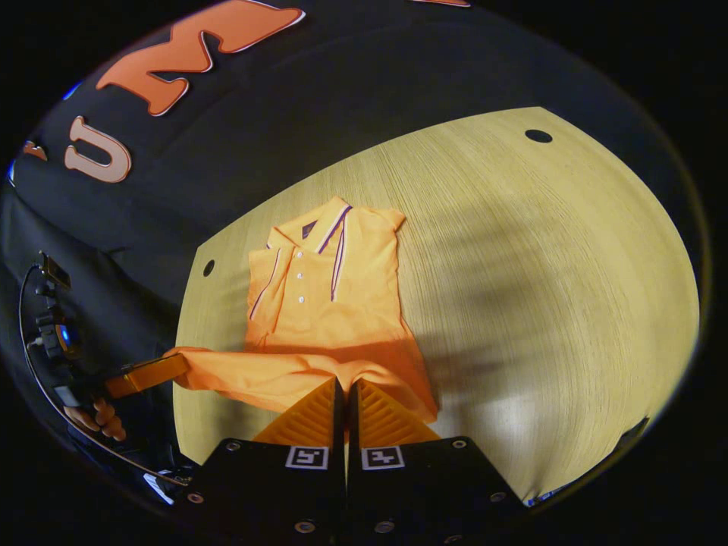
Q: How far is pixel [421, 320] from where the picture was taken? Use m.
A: Approx. 0.249 m
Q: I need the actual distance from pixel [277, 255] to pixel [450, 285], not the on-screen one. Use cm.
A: Approx. 27.3 cm
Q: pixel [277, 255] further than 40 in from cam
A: No
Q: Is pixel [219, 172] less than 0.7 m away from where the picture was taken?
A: Yes
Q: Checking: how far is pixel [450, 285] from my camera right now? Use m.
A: Approx. 0.255 m
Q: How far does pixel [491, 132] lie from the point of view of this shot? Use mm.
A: Approx. 343 mm
